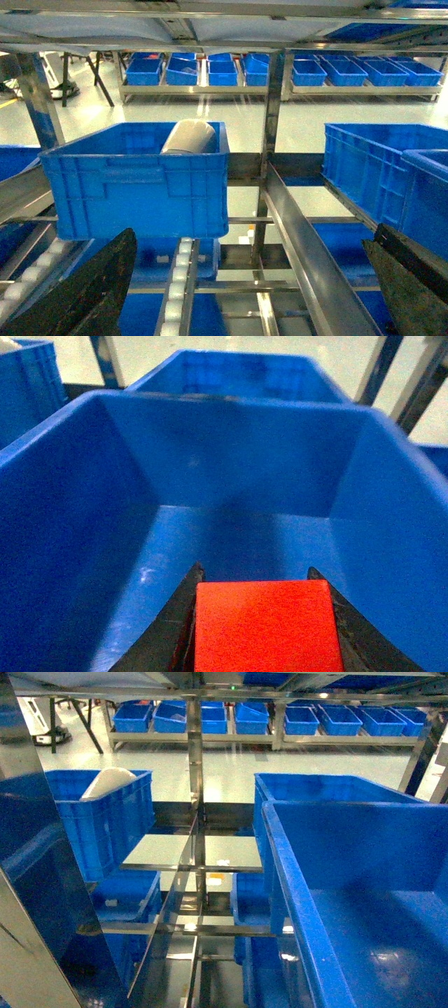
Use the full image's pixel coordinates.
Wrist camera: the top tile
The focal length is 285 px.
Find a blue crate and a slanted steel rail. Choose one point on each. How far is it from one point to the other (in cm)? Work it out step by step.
Blue crate: pixel (139, 182), depth: about 47.4 cm
Slanted steel rail: pixel (301, 246), depth: about 52.1 cm
Gap in the image plane: about 30.5 cm
Depth gap = 52.1 - 47.4 = 4.7 cm
Distance = sqrt(gap in the image plane^2 + depth gap^2) = sqrt(30.5^2 + 4.7^2) = 30.9 cm
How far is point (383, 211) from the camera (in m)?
0.552
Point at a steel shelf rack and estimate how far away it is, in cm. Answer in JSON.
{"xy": [269, 119], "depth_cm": 85.0}
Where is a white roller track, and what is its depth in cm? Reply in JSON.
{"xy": [179, 279], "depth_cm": 44.2}
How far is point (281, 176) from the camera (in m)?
0.919
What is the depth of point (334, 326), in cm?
37.0
